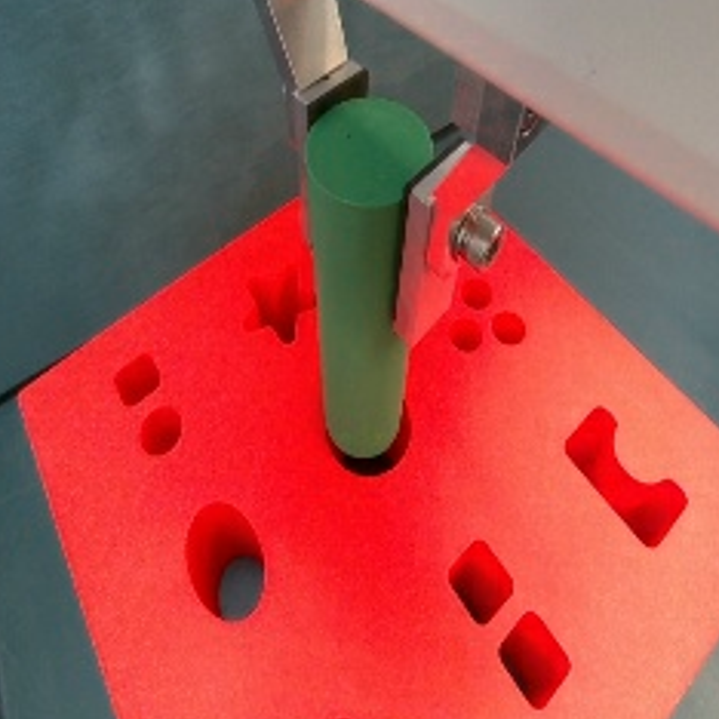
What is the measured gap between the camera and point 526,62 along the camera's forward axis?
7.0cm

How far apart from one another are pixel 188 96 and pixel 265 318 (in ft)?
0.393

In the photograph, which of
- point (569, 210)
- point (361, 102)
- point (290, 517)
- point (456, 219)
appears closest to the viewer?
point (456, 219)

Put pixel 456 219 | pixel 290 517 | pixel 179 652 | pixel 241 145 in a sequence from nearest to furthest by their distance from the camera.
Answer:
1. pixel 456 219
2. pixel 179 652
3. pixel 290 517
4. pixel 241 145

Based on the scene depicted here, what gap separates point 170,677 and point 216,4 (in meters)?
0.273

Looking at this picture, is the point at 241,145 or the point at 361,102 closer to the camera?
the point at 361,102

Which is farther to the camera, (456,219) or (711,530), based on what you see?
(711,530)

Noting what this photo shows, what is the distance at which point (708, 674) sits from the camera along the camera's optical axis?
0.678 feet

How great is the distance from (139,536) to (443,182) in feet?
0.493

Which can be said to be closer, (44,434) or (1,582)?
(44,434)

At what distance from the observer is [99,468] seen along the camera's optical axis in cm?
19.3

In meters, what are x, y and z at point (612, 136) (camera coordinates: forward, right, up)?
(0.066, 0.034, 0.023)

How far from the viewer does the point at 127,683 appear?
15.8 cm

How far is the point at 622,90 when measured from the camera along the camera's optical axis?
63 mm

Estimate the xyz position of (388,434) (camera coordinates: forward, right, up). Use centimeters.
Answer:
(18.5, 1.1, -2.2)

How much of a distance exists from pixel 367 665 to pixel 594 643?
0.077 meters

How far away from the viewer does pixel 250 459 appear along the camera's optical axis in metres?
0.195

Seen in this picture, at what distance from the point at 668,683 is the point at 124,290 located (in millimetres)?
293

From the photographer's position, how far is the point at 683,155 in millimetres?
61

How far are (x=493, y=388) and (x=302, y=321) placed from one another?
0.089 metres

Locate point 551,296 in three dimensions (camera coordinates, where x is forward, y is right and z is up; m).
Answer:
(0.231, 0.091, 0.022)

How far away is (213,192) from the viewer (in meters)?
0.297

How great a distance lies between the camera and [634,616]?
169 mm
